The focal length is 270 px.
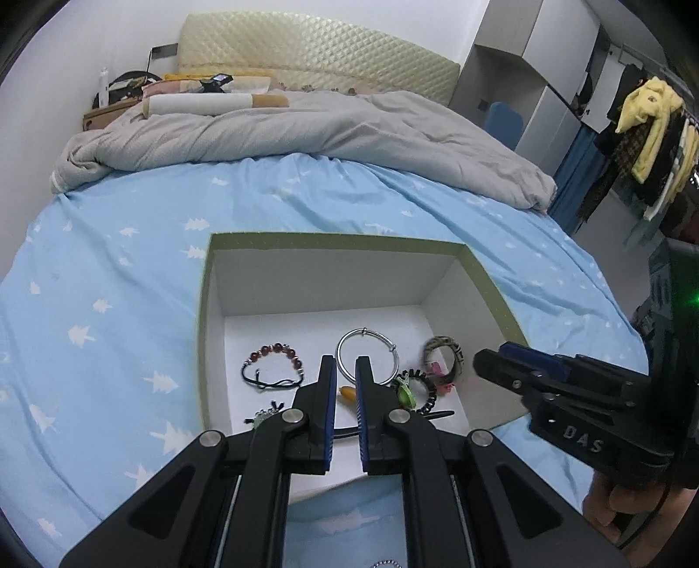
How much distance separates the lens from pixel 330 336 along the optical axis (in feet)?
0.92

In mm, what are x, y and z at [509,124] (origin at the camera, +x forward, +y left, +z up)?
(1248, -1078, 1101)

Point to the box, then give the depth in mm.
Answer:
(491, 289), 234 mm

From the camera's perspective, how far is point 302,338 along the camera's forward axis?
0.27m

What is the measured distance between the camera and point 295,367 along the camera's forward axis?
0.25m

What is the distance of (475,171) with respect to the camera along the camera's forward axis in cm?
69.1

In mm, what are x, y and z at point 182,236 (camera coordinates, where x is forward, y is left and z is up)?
(312, 218, 78)

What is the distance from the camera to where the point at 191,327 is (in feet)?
0.79

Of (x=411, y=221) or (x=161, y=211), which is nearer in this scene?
(x=161, y=211)

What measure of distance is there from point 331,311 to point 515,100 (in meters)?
2.15

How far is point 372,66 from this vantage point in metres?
1.19

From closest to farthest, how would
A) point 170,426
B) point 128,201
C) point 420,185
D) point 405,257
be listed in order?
point 170,426
point 405,257
point 128,201
point 420,185

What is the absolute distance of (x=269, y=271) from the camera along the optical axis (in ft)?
0.72

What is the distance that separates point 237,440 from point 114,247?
353 millimetres

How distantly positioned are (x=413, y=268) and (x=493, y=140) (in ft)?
3.52

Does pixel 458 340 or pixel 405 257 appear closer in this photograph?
pixel 405 257

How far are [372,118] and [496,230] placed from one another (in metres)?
0.41

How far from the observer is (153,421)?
6.78 inches
